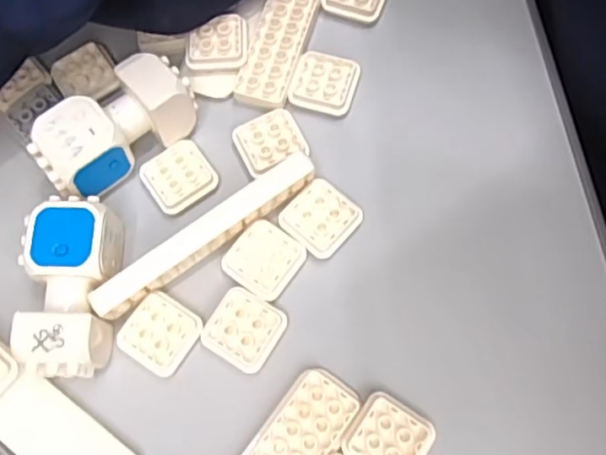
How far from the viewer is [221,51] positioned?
279 millimetres

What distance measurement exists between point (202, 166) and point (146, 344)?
7.9 centimetres

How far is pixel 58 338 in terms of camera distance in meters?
0.222

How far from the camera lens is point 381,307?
0.848 feet

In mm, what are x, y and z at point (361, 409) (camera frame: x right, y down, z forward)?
(22, 69, 235)

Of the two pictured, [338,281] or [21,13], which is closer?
[21,13]

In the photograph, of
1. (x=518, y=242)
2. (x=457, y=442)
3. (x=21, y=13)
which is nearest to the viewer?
(x=21, y=13)

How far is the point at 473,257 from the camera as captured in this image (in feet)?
0.867

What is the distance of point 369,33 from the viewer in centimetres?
29.8

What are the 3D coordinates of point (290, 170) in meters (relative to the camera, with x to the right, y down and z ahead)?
(-0.005, -0.023, 0.251)

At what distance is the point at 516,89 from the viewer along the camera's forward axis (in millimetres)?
291

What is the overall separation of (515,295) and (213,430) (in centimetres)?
13.4

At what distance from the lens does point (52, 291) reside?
0.234m

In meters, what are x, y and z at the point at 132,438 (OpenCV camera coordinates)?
(-0.066, 0.082, 0.236)

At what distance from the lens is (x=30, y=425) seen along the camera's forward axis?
23.6cm

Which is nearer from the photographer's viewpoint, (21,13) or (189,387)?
(21,13)

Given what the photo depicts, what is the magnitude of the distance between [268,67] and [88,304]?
13.2cm

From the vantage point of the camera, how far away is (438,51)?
0.298 meters

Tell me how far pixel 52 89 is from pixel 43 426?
0.493 feet

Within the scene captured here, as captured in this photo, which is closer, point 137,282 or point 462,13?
point 137,282

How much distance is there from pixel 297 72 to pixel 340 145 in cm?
3.9

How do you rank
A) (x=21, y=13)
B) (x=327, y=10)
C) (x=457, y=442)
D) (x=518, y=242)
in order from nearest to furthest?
(x=21, y=13) < (x=457, y=442) < (x=518, y=242) < (x=327, y=10)

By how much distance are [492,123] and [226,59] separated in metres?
0.121
